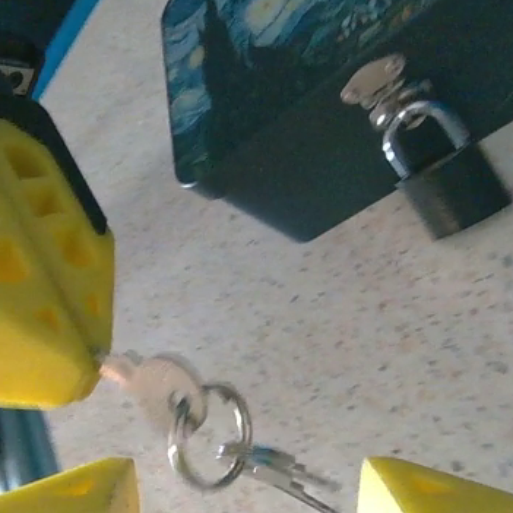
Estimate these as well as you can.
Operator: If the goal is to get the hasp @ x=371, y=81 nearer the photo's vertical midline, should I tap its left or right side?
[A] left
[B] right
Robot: [B]
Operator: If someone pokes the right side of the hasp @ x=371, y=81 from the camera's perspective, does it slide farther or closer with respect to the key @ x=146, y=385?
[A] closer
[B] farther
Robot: [A]
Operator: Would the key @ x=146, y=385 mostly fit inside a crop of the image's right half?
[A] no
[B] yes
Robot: [A]
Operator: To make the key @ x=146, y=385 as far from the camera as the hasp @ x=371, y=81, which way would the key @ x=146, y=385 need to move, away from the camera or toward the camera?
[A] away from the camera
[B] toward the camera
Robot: [A]
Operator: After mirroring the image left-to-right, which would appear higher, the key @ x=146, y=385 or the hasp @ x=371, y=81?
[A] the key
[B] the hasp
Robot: [B]
